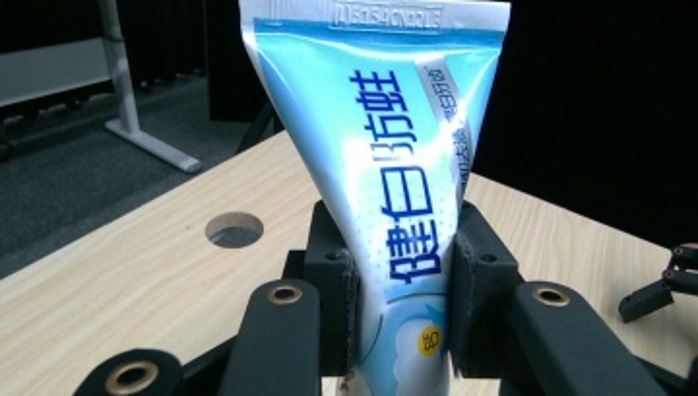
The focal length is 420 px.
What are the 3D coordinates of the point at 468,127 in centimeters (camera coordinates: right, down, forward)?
(2.6, -1.5, 9.1)

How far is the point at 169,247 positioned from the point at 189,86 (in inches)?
81.67

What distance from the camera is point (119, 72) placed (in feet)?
5.053

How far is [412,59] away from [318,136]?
0.028m

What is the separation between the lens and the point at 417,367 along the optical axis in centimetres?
8.4

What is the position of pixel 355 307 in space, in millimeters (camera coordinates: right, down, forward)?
(1, 22, 83)

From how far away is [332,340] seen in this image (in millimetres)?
80

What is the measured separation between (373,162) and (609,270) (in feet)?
1.321

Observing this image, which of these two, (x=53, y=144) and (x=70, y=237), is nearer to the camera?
(x=70, y=237)

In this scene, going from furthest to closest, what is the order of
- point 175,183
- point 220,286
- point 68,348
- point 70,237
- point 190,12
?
point 190,12 → point 175,183 → point 70,237 → point 220,286 → point 68,348

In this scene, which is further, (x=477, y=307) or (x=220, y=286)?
(x=220, y=286)

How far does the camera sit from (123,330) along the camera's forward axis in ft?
0.907

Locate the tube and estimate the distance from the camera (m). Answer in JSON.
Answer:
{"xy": [398, 191], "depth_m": 0.084}

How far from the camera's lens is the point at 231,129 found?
1.892 m

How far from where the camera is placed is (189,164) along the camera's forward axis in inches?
61.63

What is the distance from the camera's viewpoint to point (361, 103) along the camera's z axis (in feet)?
0.286

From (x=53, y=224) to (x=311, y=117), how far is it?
4.832 ft

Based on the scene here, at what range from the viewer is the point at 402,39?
9.3 cm
